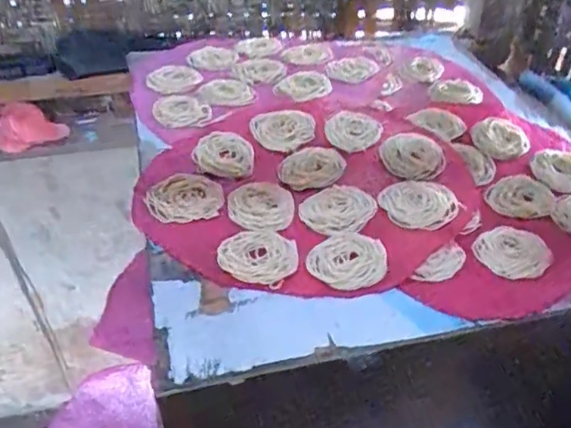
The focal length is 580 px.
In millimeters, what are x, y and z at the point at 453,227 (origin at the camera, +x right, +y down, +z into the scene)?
(169, 14, 579)

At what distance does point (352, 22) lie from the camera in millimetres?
1113

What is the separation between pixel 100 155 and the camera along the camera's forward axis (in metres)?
1.103

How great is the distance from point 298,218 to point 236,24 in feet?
2.086

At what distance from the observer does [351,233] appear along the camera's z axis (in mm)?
573

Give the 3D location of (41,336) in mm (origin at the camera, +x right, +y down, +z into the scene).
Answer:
(-579, 291, 1387)

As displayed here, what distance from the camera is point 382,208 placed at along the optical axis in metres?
0.591

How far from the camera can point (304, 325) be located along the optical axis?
1.602 ft

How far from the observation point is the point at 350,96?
773mm

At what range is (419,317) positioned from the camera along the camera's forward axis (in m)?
0.498

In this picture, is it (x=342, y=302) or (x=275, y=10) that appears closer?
(x=342, y=302)

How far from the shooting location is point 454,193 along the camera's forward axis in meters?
0.625

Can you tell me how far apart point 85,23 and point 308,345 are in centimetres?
83.4

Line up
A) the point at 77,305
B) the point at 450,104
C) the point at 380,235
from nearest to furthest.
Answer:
1. the point at 380,235
2. the point at 450,104
3. the point at 77,305

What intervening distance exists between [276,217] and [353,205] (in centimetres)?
8.1

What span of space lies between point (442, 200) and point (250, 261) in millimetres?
217

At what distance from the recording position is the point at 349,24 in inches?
43.76

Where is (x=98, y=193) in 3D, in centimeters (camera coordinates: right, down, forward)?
(-37.0, -4.1, 115.3)

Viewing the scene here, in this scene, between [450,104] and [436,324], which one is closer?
[436,324]

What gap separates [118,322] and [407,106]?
49.1 centimetres

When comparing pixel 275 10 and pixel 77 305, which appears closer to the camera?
pixel 275 10

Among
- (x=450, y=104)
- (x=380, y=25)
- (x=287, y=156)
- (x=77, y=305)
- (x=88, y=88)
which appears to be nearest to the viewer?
(x=287, y=156)

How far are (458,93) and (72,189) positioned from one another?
74.3cm
